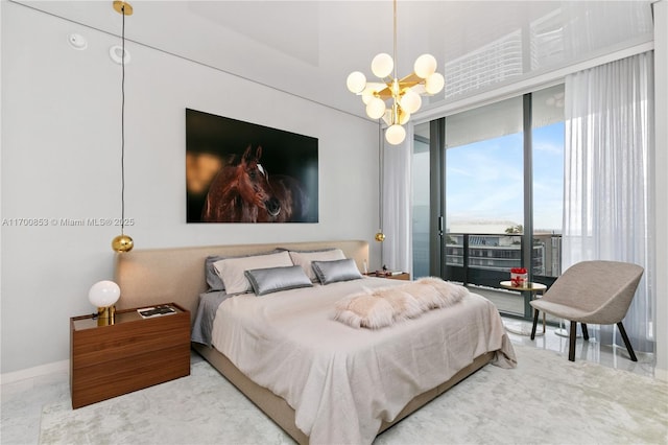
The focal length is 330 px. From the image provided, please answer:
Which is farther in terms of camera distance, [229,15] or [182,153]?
[182,153]

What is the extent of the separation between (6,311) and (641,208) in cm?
536

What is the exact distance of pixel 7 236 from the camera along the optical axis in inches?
96.7

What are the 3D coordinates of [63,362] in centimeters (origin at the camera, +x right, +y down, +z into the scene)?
(-220, 114, 268)

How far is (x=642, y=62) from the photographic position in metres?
3.06

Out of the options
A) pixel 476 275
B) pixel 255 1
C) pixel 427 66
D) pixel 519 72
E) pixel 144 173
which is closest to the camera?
pixel 427 66

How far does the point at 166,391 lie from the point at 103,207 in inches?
63.5

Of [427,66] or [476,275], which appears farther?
[476,275]

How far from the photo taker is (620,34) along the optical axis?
2.93 meters

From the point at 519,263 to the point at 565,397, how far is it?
2.14m

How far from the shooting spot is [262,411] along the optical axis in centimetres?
212

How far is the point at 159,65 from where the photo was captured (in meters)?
3.11

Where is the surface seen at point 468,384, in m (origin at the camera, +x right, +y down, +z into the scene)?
(0.99, 1.20, 2.45)

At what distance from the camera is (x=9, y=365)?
248 cm

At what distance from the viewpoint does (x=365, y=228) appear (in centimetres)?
514

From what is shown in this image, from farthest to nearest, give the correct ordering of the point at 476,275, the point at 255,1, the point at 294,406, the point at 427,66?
the point at 476,275 → the point at 255,1 → the point at 427,66 → the point at 294,406

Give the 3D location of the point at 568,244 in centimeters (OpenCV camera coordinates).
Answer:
(246, 24, 346)

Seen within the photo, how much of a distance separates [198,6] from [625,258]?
432cm

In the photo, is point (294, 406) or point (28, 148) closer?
point (294, 406)

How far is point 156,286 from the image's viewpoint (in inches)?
114

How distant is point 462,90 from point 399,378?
356cm

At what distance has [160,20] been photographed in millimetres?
2688

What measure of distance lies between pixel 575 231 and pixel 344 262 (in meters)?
2.43
